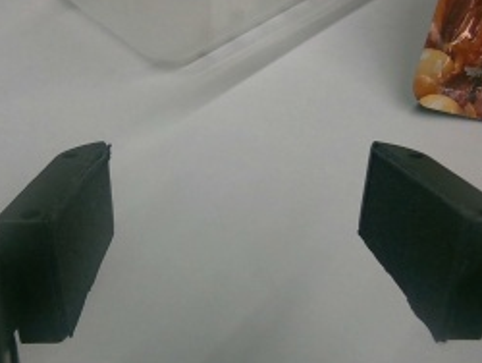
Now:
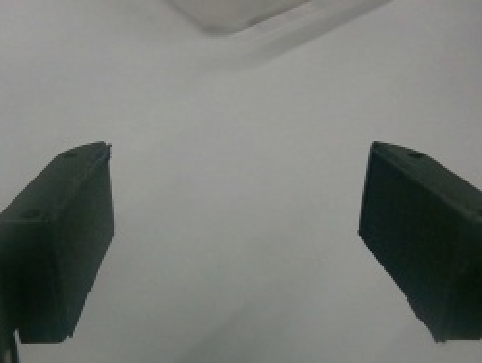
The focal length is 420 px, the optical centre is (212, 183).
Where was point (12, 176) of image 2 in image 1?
out of view
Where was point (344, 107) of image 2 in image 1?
[300, 137]
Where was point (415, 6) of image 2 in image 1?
[368, 21]
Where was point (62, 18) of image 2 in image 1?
[6, 64]
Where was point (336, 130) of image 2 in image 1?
[293, 164]
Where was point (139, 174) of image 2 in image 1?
hidden
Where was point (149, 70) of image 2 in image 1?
[97, 114]
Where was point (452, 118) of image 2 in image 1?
[410, 140]
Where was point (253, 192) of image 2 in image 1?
[209, 242]
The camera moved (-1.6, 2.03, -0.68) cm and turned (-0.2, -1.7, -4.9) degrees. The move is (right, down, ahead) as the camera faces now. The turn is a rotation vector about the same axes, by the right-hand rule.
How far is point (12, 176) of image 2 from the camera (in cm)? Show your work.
Same point in image 1: out of view, so can't triangulate
Estimated depth ≈ 18.0 cm
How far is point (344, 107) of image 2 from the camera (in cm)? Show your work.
Same point in image 1: (300, 137)
Lens distortion: small
Without the rotation = (300, 137) rotated by (0.2, 1.7, 4.9) degrees = (317, 143)
Parallax in y = 143 − 107 = 36 px
Pixels from centre = 143 − 183 = -40 px
Depth = (focal length × move down − pixels from centre × move ahead) / parallax = (420 × 2.03 − (-40) × (-0.68)) / 36 = (852.6 − 27.2) / 36 = 825.4 / 36 = 22.9 cm
